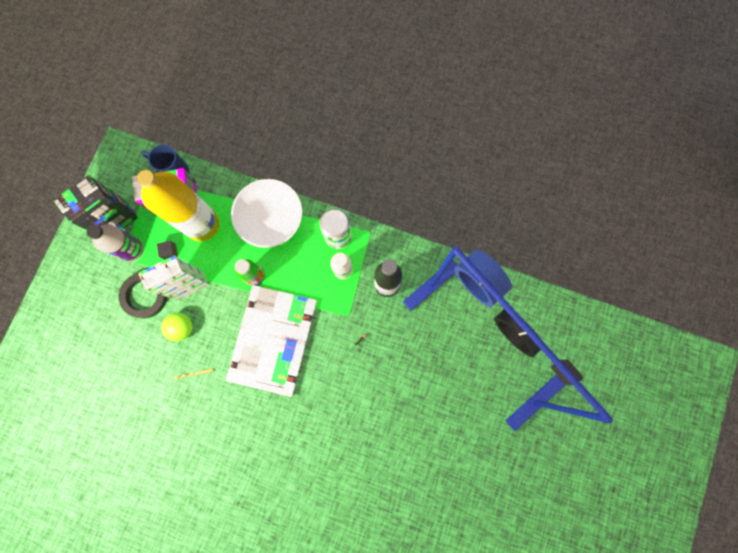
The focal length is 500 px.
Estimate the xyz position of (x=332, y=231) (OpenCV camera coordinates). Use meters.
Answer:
(-0.081, -0.099, 1.109)

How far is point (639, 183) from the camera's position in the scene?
6.958 ft

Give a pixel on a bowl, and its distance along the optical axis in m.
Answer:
[267,213], 1.242 m

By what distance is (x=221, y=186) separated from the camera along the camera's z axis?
1263 millimetres

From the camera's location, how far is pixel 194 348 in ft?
3.908

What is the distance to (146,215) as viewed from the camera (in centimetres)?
125.0

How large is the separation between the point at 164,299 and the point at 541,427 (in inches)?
36.73

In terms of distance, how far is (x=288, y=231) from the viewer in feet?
4.010

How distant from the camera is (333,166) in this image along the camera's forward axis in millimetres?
2156

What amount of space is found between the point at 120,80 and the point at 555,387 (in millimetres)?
2209

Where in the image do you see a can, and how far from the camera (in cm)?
(336, 229), 111.0 cm

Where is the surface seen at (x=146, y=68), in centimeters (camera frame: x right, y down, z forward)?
(-100.5, -93.8, 225.3)

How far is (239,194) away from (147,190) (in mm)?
267

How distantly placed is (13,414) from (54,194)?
1.300 meters

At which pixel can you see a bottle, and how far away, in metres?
(178, 205), 1.009 metres

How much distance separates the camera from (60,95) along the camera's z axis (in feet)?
7.335

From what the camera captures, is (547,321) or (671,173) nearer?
(547,321)

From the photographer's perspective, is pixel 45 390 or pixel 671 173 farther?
pixel 671 173

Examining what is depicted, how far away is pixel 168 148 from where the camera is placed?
1209mm

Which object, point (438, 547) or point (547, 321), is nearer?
point (438, 547)
